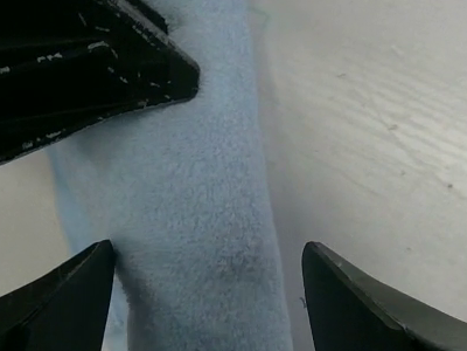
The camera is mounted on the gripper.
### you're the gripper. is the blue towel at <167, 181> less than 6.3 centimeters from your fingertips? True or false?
True

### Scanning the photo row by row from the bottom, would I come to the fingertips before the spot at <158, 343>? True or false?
False

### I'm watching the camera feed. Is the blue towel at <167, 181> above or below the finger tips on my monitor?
Above

